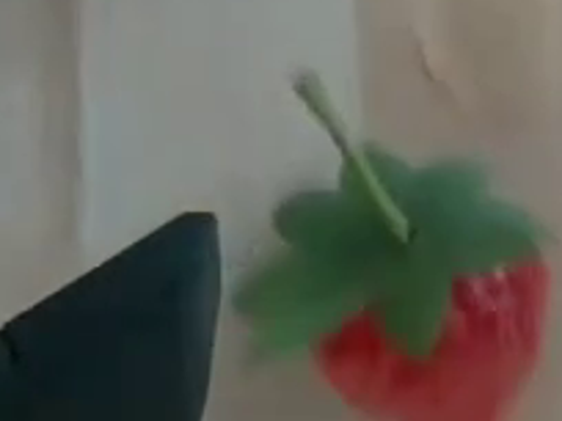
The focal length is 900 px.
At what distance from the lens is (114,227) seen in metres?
0.141

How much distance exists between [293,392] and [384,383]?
0.053 ft

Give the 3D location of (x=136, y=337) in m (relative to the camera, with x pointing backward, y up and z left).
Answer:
(-0.080, -0.010, 0.012)

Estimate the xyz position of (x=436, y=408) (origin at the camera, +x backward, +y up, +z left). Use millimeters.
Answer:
(-126, -27, -22)

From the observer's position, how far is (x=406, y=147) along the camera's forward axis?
137 mm

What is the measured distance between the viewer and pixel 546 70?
0.444 ft

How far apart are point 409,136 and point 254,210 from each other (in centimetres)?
2.6

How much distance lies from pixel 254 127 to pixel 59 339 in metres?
0.069

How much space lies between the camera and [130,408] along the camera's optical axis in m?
0.079

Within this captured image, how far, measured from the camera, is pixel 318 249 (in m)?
0.132

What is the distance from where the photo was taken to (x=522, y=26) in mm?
136

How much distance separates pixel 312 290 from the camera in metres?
0.130

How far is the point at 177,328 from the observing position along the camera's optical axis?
3.55 inches

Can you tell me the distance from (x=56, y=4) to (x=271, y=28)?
3.5 centimetres

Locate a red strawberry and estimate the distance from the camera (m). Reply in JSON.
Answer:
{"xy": [428, 328], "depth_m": 0.122}
